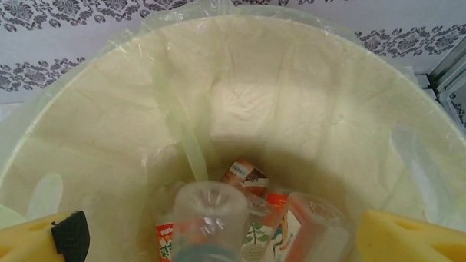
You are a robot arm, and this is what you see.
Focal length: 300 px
How far from the tips of my gripper is the bin @ column 282, row 93 (cm)?
=> ~19.1cm
